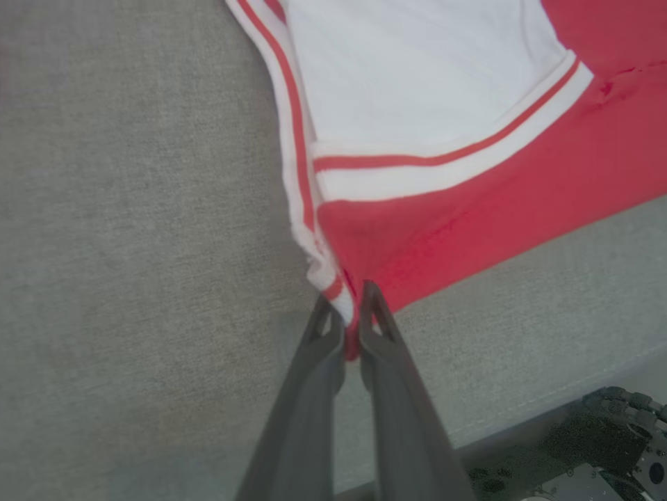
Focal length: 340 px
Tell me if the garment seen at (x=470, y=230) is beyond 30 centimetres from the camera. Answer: nope
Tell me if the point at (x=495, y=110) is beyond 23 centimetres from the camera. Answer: nope
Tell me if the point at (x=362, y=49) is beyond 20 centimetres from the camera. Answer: nope
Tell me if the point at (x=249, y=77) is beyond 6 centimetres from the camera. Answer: yep
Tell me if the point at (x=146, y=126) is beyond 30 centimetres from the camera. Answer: nope
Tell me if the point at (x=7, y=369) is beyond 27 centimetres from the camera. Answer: nope
